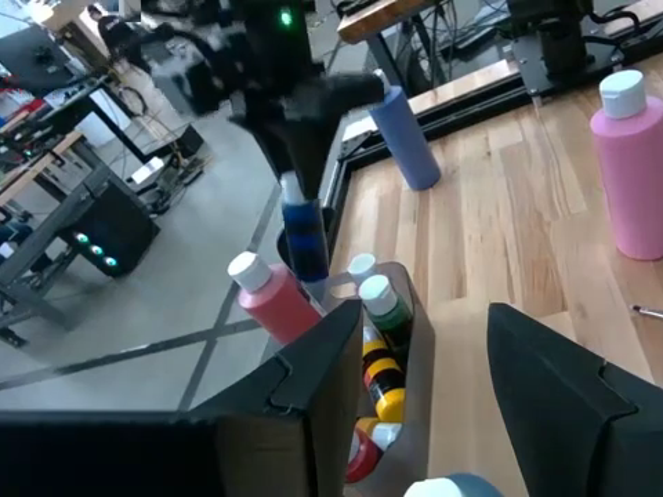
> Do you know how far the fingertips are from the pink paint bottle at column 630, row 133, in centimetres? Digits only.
27.2
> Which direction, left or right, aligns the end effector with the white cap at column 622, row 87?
right
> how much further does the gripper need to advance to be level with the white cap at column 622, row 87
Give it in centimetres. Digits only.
22.5
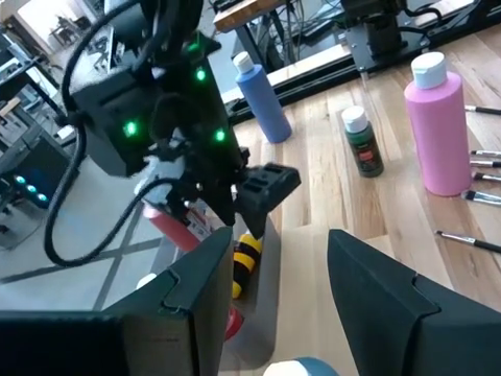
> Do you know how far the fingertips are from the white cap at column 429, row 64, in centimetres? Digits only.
27.7
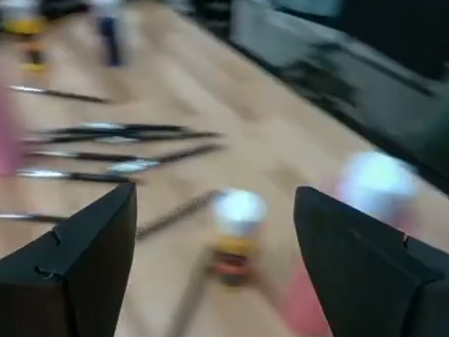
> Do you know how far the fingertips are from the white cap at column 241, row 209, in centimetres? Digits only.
14.6
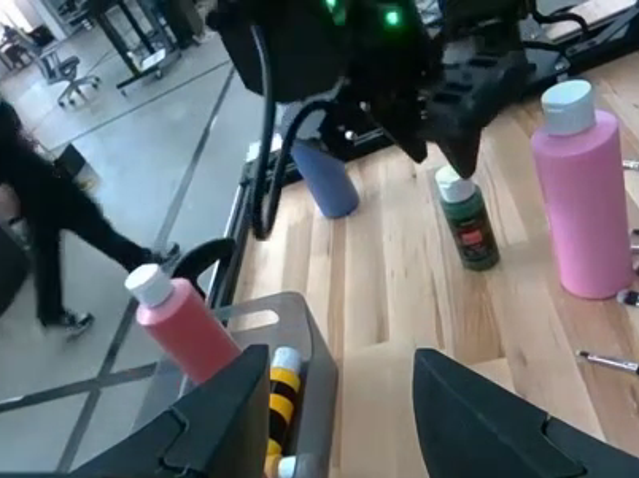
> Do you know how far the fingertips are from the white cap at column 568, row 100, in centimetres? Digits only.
27.4
